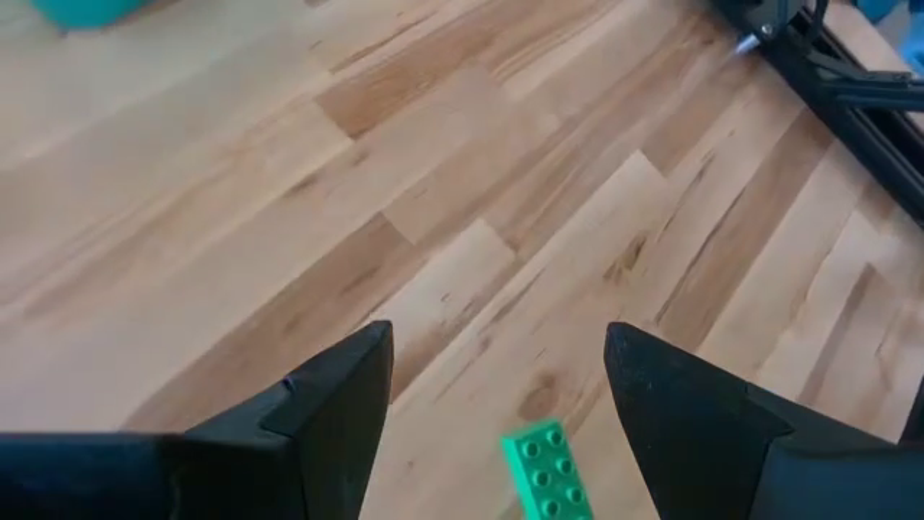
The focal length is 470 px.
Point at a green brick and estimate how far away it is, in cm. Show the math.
Position in the image: (547, 470)
Endpoints: (516, 487), (573, 468)
Apparent size = √((573 - 516)² + (487 - 468)²) = 60 px
Actual size ≈ 3.4 cm
Depth = focal length × actual size / apparent size = 470 × 3.4 / 60 = 26.6 cm
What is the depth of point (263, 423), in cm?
6.1
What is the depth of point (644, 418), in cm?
9.0
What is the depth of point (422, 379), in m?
0.269
